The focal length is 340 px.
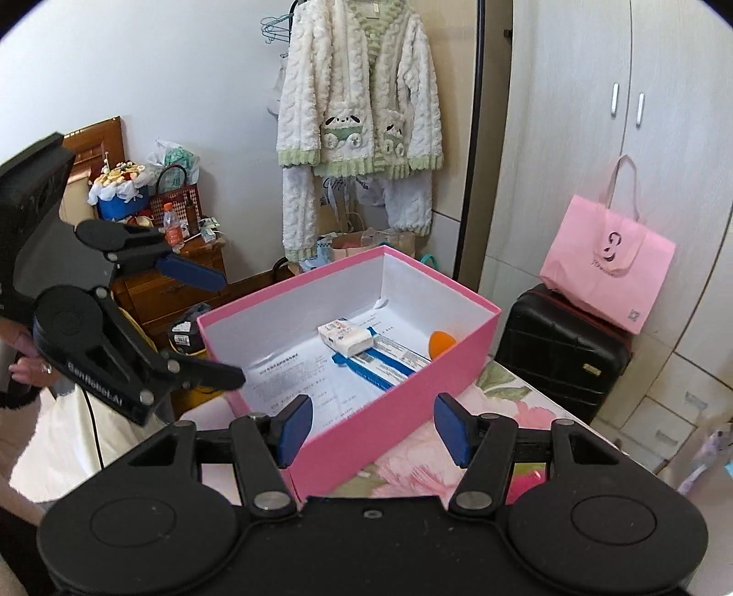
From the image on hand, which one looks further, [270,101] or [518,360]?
[270,101]

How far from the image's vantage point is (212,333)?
359mm

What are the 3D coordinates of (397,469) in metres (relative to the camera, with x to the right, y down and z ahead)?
(0.027, 0.150, 0.339)

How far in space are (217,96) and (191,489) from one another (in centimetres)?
156.6

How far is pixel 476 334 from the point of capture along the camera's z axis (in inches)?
13.91

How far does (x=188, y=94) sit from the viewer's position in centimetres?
101.1

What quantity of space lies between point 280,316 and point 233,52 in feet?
4.430

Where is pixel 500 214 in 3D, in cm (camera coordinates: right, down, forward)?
(40.0, -35.1, 97.8)

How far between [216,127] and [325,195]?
1.998ft

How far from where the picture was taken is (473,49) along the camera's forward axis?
826mm

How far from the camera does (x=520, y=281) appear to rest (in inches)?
40.52

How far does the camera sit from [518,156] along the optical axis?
0.844 meters

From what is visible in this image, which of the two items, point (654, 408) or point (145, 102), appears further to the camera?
point (145, 102)

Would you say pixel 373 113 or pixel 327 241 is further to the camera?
pixel 327 241

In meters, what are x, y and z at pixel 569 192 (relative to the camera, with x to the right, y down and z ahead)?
(0.548, -0.372, 0.785)

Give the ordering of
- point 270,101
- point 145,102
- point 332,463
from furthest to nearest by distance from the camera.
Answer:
point 270,101 > point 145,102 > point 332,463

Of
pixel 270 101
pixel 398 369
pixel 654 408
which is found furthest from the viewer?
pixel 270 101

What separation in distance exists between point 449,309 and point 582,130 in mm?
710

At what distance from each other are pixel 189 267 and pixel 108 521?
22.2 cm

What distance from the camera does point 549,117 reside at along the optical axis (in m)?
0.716

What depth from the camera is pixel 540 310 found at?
0.817 metres

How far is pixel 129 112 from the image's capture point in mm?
889

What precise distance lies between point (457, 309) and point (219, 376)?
0.320 m
